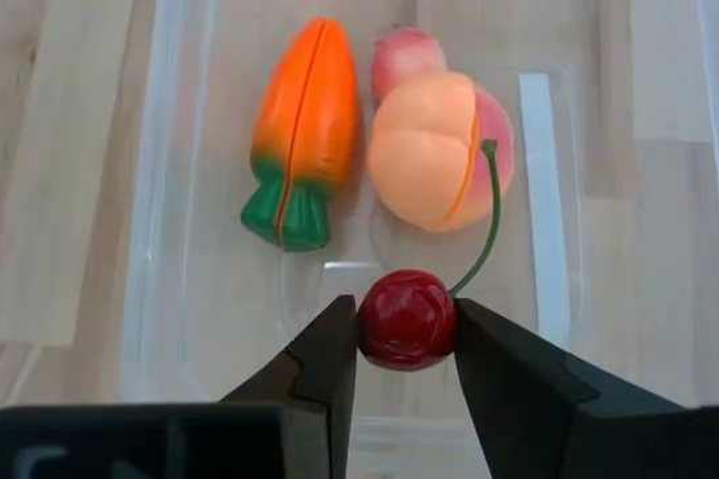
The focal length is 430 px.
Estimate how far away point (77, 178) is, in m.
0.196
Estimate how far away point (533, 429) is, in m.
0.069
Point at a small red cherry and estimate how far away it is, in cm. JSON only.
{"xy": [406, 317], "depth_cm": 9.9}
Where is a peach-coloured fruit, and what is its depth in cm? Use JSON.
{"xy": [432, 147], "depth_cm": 13.5}
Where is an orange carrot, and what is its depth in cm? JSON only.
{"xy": [294, 133], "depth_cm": 15.1}
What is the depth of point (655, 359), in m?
0.161
